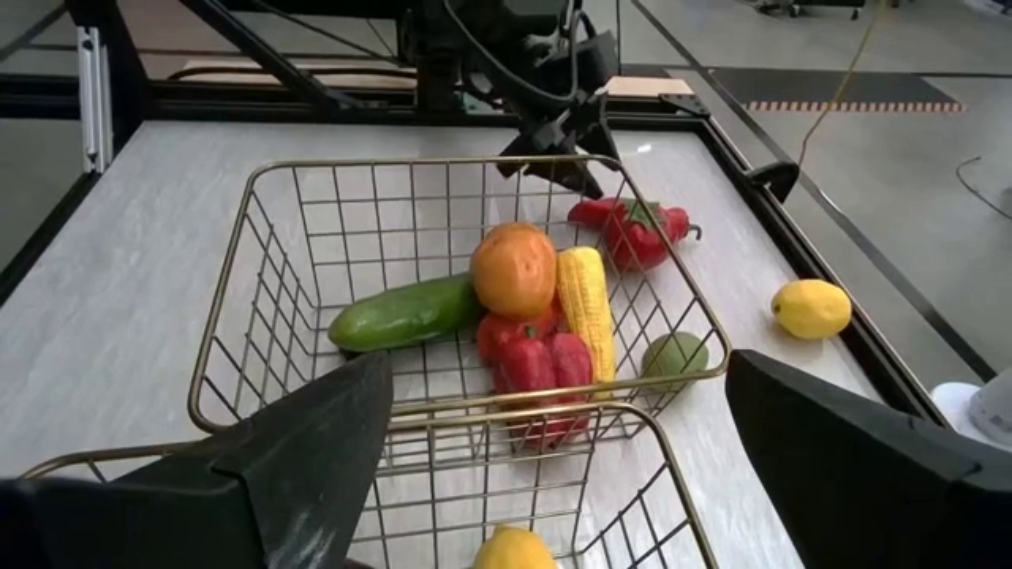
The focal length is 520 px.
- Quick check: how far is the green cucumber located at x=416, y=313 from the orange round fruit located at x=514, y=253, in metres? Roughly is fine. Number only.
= 0.09
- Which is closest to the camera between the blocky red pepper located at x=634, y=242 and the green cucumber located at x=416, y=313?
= green cucumber
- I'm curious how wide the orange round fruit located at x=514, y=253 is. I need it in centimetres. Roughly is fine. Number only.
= 6
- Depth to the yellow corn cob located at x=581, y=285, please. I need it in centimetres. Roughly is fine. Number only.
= 39
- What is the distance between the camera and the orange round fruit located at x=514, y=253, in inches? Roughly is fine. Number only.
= 14
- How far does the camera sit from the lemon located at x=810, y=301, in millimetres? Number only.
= 442
